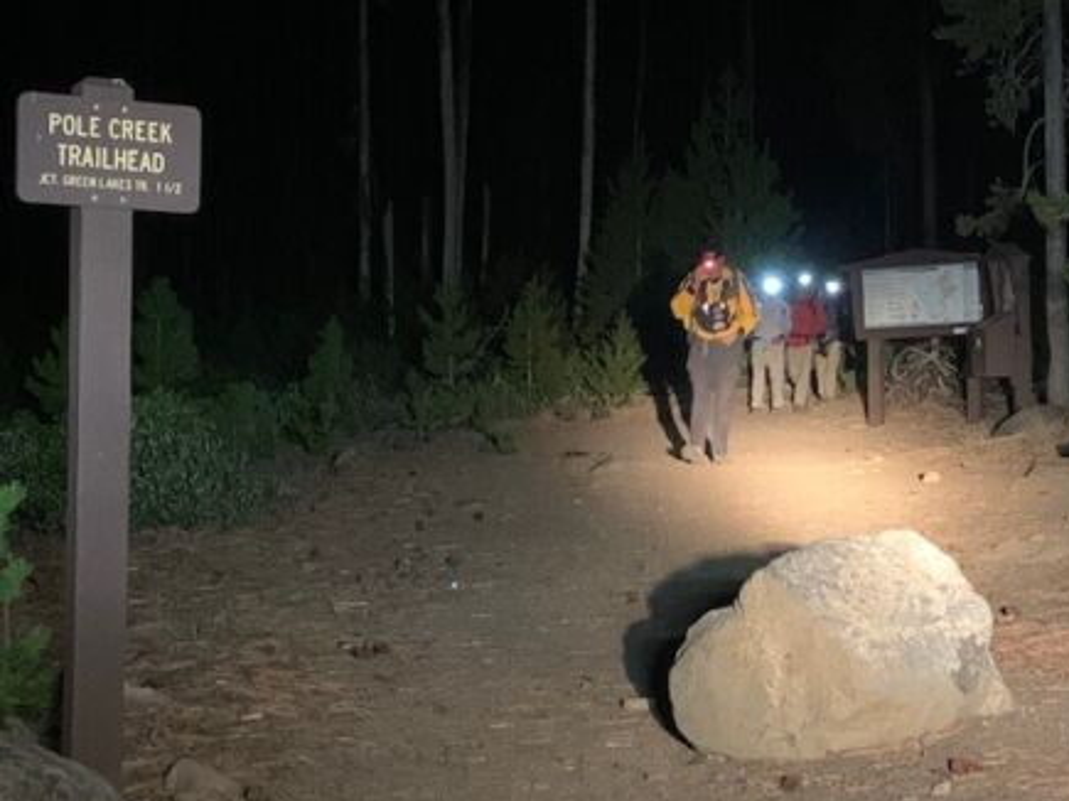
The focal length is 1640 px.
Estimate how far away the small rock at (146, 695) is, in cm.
865.6
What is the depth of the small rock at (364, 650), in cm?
1000.0
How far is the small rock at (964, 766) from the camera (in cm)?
696.5
